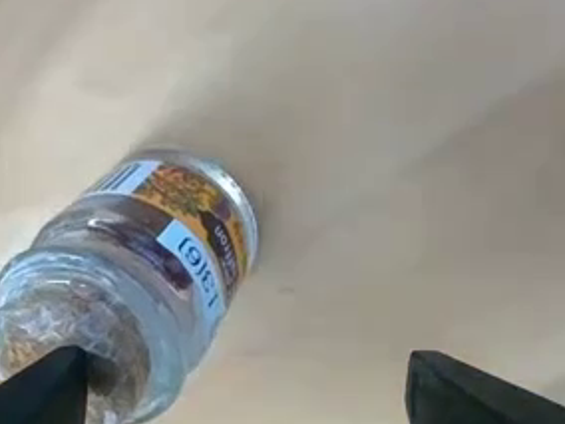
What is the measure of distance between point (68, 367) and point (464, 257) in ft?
0.29

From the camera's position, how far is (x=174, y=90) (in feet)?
0.46

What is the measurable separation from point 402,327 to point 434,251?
0.02m

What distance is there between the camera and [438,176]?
0.14 meters

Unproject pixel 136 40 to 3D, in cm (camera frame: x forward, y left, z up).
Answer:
(13.6, 3.1, 3.6)

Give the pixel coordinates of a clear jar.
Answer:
[124, 291]

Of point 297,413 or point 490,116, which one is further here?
point 297,413

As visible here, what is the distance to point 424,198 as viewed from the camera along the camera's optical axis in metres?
0.14

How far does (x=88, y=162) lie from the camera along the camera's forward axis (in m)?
0.15

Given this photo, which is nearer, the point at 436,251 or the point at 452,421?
the point at 452,421

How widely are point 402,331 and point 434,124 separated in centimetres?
4.9

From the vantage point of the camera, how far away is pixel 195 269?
0.12 meters

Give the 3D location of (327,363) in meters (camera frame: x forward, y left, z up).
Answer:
(0.162, -0.011, -0.038)

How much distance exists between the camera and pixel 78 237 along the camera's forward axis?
0.11 m

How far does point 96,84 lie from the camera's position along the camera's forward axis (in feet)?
0.47

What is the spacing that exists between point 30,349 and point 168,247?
0.03 m

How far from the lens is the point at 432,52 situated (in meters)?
0.13

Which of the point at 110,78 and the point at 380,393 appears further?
the point at 380,393
